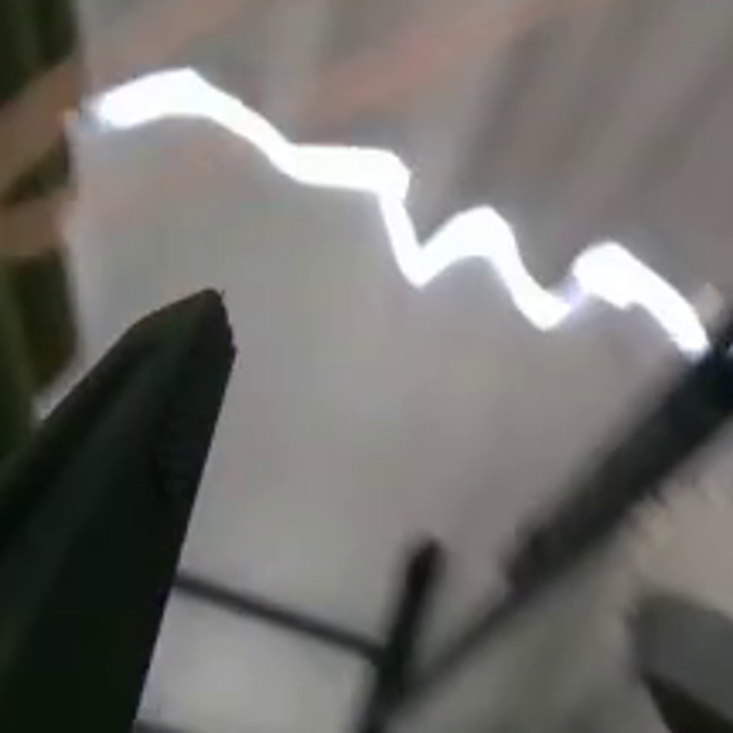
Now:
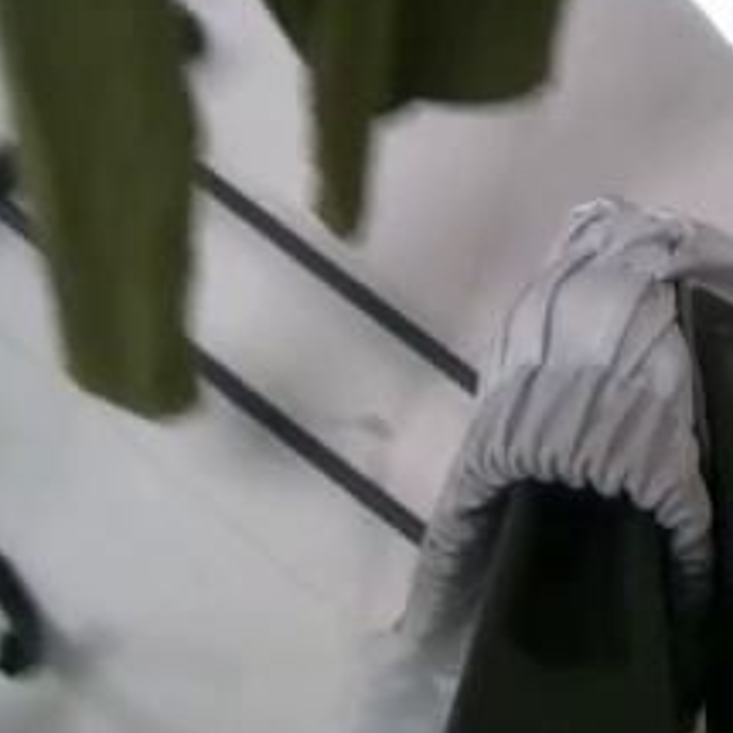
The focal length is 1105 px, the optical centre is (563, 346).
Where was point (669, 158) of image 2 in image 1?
[260, 293]
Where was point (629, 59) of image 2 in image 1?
[198, 204]
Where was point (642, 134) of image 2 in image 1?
[229, 276]
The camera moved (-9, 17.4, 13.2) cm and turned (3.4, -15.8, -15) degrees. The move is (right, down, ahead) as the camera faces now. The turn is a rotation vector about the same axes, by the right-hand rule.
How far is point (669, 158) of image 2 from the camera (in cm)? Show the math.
Same point in image 1: (260, 293)
Lens distortion: small
Without the rotation = (260, 293) rotated by (-3.4, 15.8, 15) degrees = (584, 324)
Disparity in y = 324 - 158 = 166 px
Pixels from centre = 324 - 346 = -22 px
Depth = (focal length * move down - pixels from centre * move ahead) / disparity = (1105 * 17.4 - (-22) * 13.2) / 166 = (19227 - (-290.4)) / 166 = 19517.4 / 166 = 117.6 cm
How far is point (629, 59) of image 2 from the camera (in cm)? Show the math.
Same point in image 1: (198, 204)
Lens distortion: small
Without the rotation = (198, 204) rotated by (-3.4, 15.8, 15) degrees = (551, 229)
Disparity in y = 229 - 59 = 170 px
Pixels from centre = 229 - 346 = -117 px
Depth = (focal length * move down - pixels from centre * move ahead) / disparity = (1105 * 17.4 - (-117) * 13.2) / 170 = (19227 - (-1544.4)) / 170 = 20771.4 / 170 = 122.2 cm
